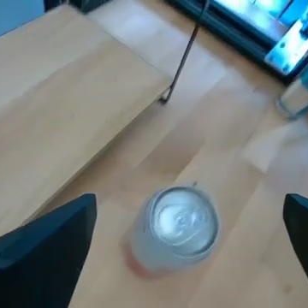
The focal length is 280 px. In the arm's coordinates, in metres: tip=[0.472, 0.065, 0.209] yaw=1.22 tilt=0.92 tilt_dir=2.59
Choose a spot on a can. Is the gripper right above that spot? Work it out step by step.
Can: at (179, 224)
Spot straight below the gripper: (118, 278)
Error right in the picture ≈ 0.025 m
Error up in the picture ≈ 0.021 m
Picture right, in the arm's axes = (cos(yaw), sin(yaw)) = (cos(1.22), sin(1.22)) = (0.344, 0.939)
Picture up, in the arm's axes = (-sin(yaw), cos(yaw)) = (-0.939, 0.344)
Move = error right · picture right + error up · picture up = 0.025 · (0.344, 0.939) + 0.021 · (-0.939, 0.344) = (-0.011, 0.031) m
Goal = tip + move = (0.472, 0.065) + (-0.011, 0.031) = (0.461, 0.096) m
Length of the move = √((-0.011)² + 0.031²) = 0.033 m
Lined up (within 0.02 m)? 0.033 ≥ 0.02, so no
